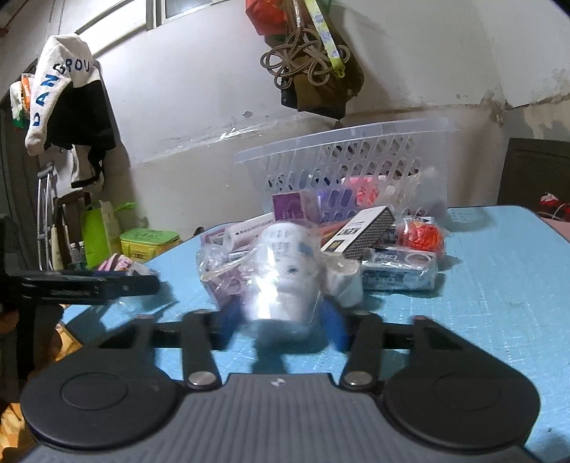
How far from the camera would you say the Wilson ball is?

I can't tell, because I don't see any Wilson ball.

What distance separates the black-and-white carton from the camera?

Roughly 18.5 cm from the viewpoint.

